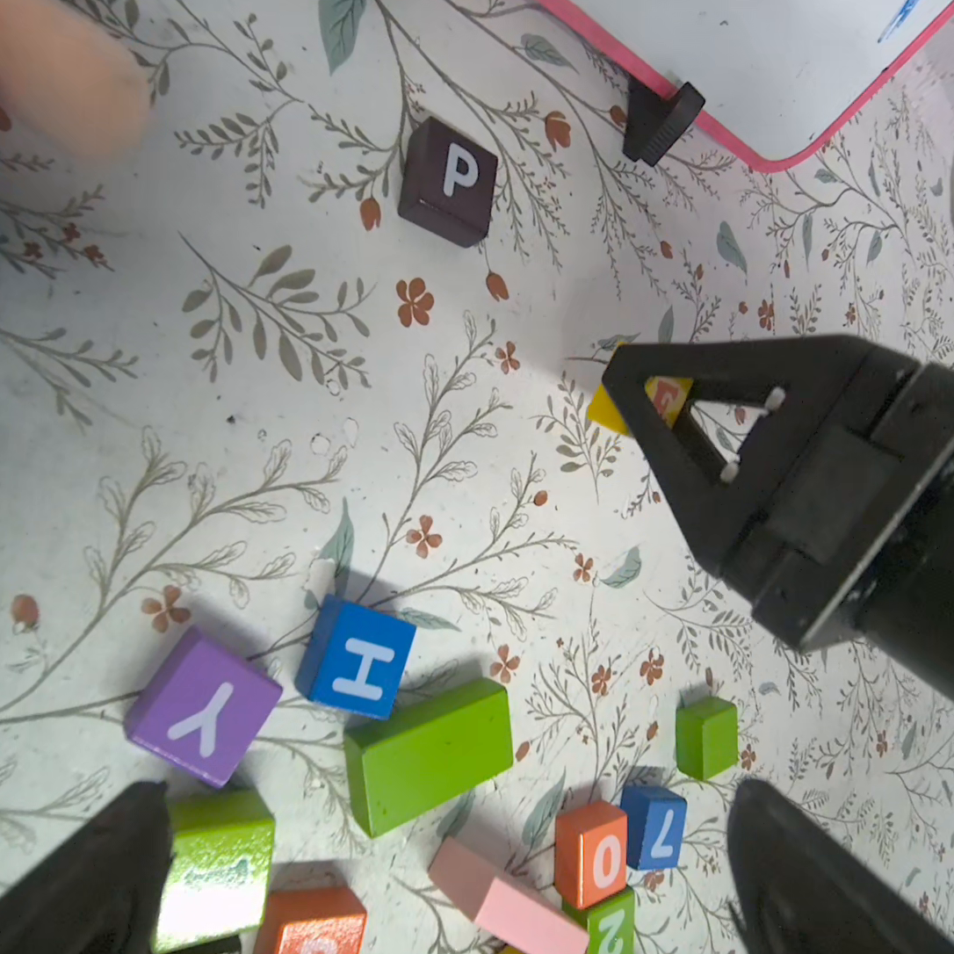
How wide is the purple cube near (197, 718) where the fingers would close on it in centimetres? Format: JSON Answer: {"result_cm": 3.1}
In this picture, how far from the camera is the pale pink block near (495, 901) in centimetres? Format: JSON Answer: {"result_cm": 19.5}
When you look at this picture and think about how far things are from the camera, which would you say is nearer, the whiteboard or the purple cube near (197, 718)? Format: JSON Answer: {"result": "purple cube"}
